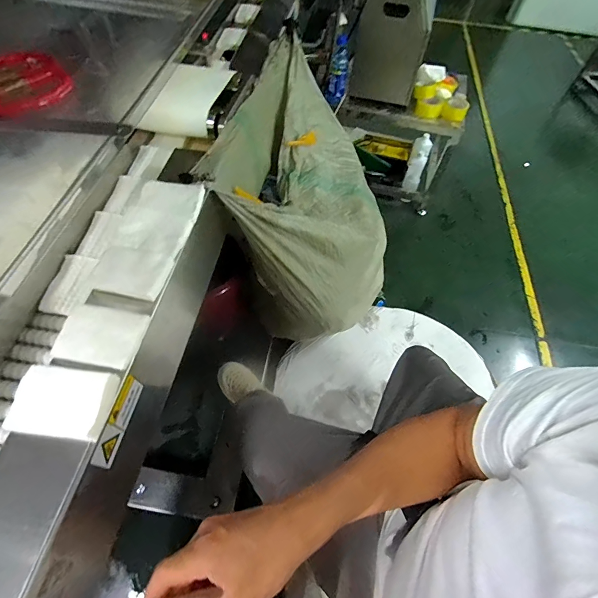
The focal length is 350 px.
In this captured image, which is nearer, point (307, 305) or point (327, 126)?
point (307, 305)

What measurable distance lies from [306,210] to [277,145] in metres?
0.22

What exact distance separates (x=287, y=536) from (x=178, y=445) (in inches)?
40.05

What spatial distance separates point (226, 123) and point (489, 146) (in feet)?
6.89

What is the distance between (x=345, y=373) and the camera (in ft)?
4.59

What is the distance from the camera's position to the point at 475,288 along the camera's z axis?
1.75 metres

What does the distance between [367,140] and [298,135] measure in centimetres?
112.5

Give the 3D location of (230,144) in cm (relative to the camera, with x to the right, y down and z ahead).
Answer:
(-14.1, -31.8, 71.1)

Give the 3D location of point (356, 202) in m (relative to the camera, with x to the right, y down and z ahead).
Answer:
(0.188, -0.315, 1.127)

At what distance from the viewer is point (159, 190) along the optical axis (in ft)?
1.81

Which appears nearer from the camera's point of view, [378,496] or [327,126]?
[378,496]

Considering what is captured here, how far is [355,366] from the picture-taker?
4.644ft

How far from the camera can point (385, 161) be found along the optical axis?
1.91 m

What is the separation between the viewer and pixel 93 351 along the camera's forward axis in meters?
0.41

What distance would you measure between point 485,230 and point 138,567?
2.08 metres

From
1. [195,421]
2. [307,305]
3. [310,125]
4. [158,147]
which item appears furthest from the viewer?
[195,421]

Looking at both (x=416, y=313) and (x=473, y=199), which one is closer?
(x=416, y=313)

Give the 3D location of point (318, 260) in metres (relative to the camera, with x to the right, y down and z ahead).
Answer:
(0.051, -0.102, 0.924)

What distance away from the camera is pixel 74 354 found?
0.41 meters

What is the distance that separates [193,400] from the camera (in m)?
1.26

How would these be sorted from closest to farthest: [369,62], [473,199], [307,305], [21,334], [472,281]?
[21,334] → [307,305] → [369,62] → [472,281] → [473,199]

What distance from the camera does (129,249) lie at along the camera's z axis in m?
0.50

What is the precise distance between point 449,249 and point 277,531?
1.76 meters
